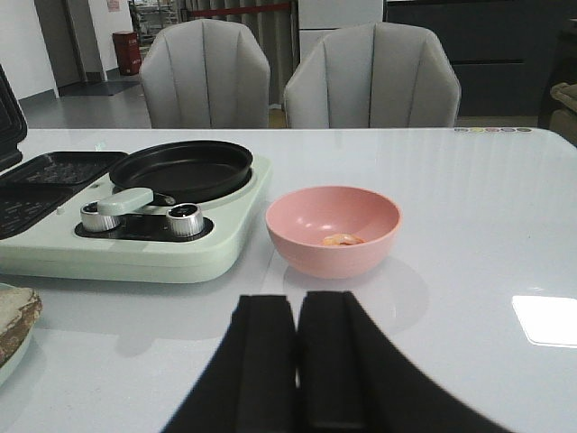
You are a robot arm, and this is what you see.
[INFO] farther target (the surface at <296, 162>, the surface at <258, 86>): The surface at <258, 86>
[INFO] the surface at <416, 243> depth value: 489 mm
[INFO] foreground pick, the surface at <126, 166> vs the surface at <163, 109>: The surface at <126, 166>
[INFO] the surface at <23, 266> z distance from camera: 417 mm
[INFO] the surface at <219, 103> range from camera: 1794 mm
